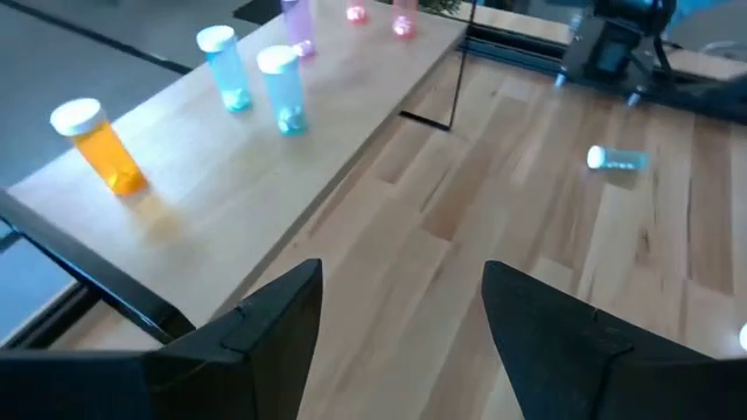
| fingertip-to-orange medicine bottle at [78, 120] lateral offset (inches) | left: 7.1 |
| the pink bottle at [299, 34] horizontal offset from tool tip (inches) | left: 3.3 |
| the orange medicine bottle at [78, 120] along-axis offset from the gripper tips (inches) | 4.8 |
| gripper-frame up/down to the orange medicine bottle at [78, 120] (inches) | up: 1.3 |
| fingers to the pink bottle at [299, 34] forward along the gripper's pointing direction (inches) | 11.7 |
